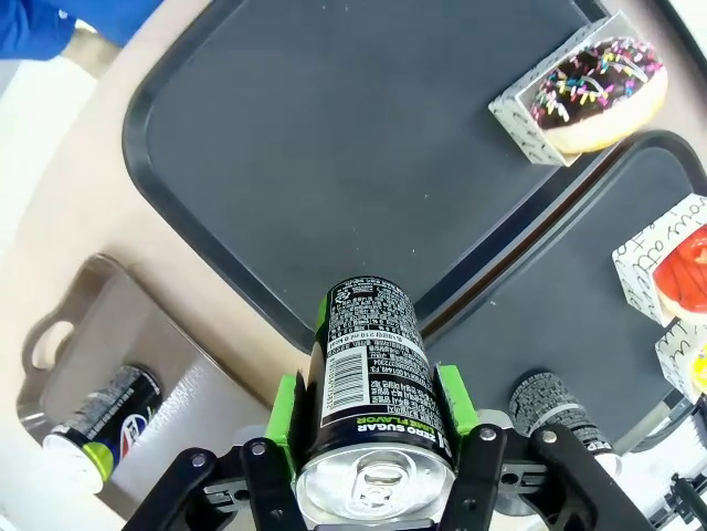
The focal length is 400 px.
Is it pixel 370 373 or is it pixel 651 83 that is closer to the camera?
pixel 370 373

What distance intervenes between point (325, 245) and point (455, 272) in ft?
0.309

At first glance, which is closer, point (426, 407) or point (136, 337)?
point (426, 407)

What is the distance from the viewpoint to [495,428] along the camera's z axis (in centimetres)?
10.2

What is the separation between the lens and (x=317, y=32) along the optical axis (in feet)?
0.769

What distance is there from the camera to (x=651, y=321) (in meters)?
0.289

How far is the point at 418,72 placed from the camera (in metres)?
0.241

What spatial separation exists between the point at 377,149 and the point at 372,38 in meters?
0.077

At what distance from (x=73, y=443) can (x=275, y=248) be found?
0.644ft

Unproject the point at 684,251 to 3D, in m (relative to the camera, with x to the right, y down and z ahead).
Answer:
(0.240, -0.014, 0.220)

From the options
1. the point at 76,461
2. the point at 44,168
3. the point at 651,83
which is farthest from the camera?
the point at 44,168

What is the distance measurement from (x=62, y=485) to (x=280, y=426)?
1.674 feet

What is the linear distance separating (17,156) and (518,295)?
17.68 inches

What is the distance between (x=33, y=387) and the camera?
31.6cm

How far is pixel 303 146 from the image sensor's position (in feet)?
0.845

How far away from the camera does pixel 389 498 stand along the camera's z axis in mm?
102

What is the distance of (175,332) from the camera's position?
297 millimetres

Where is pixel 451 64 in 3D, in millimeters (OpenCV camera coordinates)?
(65, -138, 238)

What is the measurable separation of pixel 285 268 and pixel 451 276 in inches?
4.65

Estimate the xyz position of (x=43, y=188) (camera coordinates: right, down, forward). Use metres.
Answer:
(-0.269, -0.072, 0.269)

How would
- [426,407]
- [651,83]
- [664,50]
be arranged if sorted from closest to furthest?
[426,407]
[651,83]
[664,50]

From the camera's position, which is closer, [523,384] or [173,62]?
[173,62]

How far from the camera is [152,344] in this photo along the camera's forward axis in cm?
30.1
